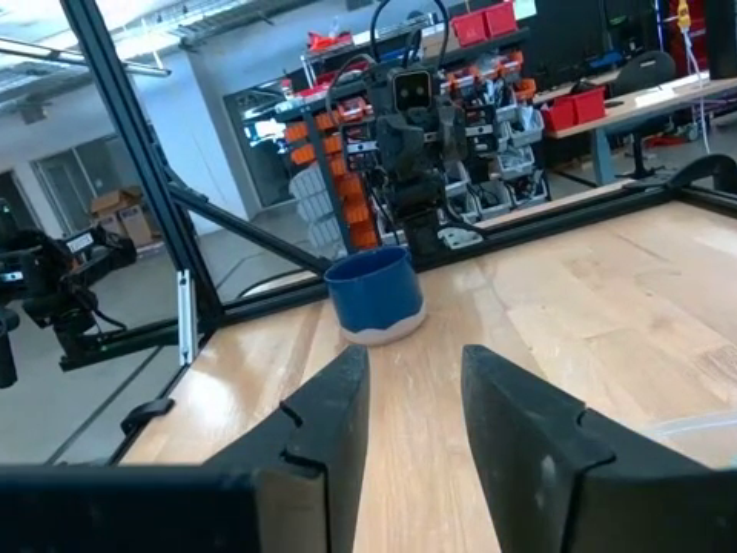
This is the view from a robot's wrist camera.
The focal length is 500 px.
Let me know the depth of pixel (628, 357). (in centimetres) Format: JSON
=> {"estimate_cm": 40.2}
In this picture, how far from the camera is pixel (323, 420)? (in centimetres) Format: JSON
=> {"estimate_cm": 7.0}
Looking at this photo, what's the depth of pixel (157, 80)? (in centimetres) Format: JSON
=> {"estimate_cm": 517.9}
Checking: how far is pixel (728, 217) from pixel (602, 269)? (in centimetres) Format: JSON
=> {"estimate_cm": 18.2}
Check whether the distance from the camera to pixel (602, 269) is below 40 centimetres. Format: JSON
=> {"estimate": false}
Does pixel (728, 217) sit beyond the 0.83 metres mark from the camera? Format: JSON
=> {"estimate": false}
